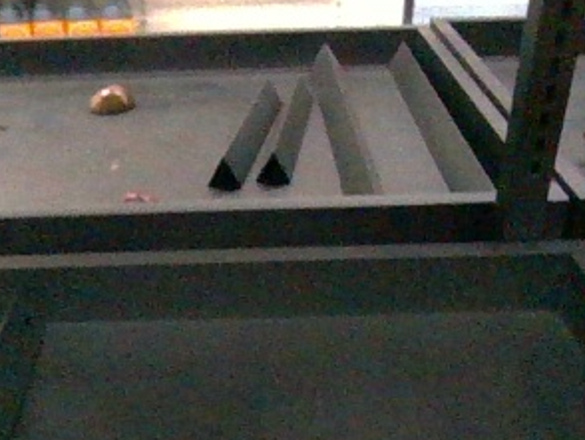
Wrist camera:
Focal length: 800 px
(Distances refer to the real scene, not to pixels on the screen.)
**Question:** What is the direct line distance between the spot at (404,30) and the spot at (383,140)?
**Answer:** 40.5 centimeters.

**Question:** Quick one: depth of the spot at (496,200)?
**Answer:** 88.0 centimeters.

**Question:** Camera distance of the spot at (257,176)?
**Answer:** 112.6 centimeters.

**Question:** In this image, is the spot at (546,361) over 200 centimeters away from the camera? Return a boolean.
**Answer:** False

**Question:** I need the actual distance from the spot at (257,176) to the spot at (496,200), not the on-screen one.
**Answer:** 36.6 centimeters.

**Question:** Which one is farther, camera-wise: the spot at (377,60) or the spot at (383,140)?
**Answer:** The spot at (377,60).

